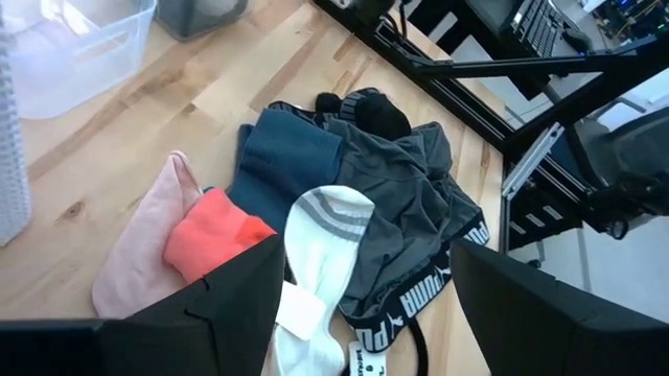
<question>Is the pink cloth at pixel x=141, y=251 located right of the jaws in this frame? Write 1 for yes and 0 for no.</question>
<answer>0</answer>
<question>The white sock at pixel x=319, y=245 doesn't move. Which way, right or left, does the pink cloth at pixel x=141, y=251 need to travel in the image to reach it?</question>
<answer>right</answer>
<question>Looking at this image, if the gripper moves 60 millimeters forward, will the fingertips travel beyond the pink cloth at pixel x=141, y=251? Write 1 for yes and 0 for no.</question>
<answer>0</answer>
